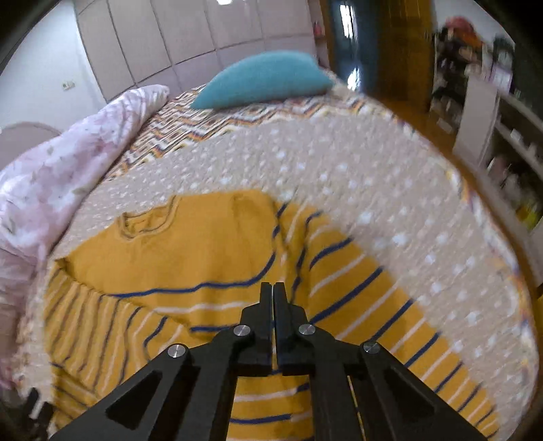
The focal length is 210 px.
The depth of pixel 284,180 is 27.8 centimeters.
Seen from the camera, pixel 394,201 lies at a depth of 21.8 centimeters.
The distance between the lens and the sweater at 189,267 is 20.5 centimeters.
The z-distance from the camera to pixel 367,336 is 13.0 centimeters.
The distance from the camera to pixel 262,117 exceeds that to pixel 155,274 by 24.5 centimeters.
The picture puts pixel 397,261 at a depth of 17.5 centimeters.
